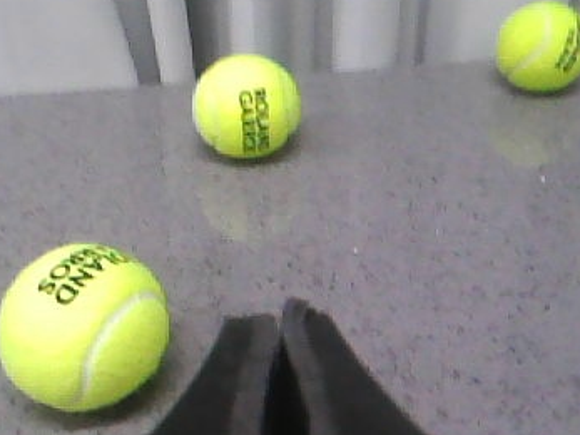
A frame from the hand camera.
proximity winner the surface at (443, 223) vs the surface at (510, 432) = The surface at (510, 432).
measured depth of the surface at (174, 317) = 40.4 centimeters.
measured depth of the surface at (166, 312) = 35.2 centimeters.
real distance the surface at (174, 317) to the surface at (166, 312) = 5.2 centimeters.
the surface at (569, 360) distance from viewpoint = 37.0 centimeters.
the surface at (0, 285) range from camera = 43.1 centimeters.
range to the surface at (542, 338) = 38.4 centimeters.
